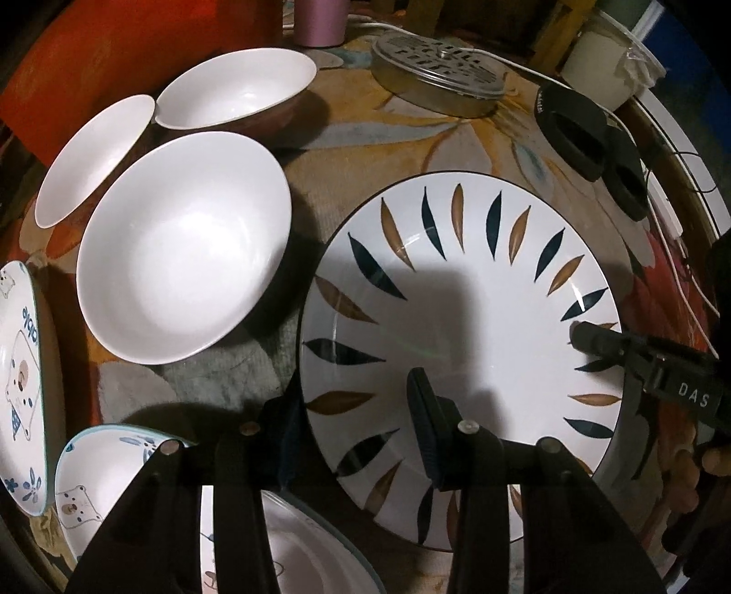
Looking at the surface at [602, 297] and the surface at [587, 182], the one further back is the surface at [587, 182].
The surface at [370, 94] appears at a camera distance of 19.6 centimeters.
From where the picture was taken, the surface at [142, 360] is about 7.4 centimeters away.
